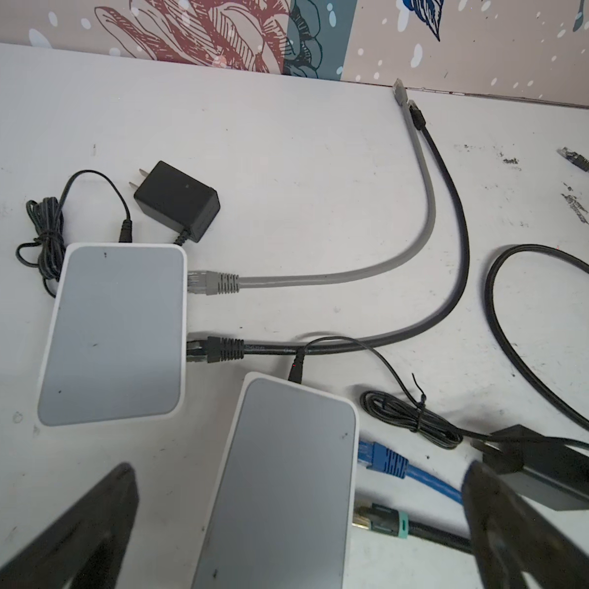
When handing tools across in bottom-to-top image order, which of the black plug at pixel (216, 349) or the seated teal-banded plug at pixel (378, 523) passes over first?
the seated teal-banded plug

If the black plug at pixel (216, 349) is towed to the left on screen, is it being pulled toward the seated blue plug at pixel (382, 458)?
no

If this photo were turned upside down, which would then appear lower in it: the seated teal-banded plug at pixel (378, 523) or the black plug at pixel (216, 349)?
the black plug

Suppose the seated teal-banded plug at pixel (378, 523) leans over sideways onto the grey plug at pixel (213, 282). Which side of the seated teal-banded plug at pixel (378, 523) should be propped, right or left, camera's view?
left

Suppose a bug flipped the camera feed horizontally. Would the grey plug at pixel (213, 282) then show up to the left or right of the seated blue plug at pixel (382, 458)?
right

